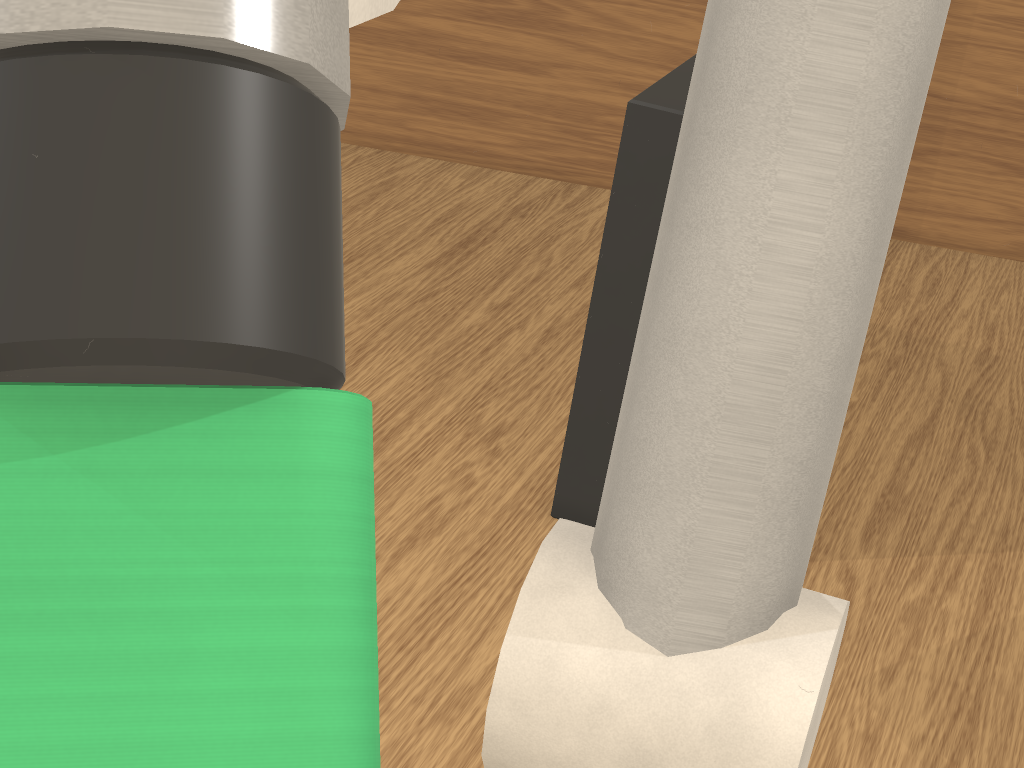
The actual distance between the point at 424,406 and the point at 225,348 is close to 269.2 cm.
The z-distance from the camera to the point at 225,348 is 25.6 cm.
From the viewpoint, the point at 750,146 is farther than the point at 179,573 by approximately 28.3 cm.
For the point at 154,176 versus the point at 424,406, the deeper object is the point at 424,406.
The photo places the point at 485,637 at a depth of 234.7 cm.
The distance between the lens and the point at 499,619 is 239.2 cm.
The point at 154,176 and the point at 499,619 are 216.1 cm apart.
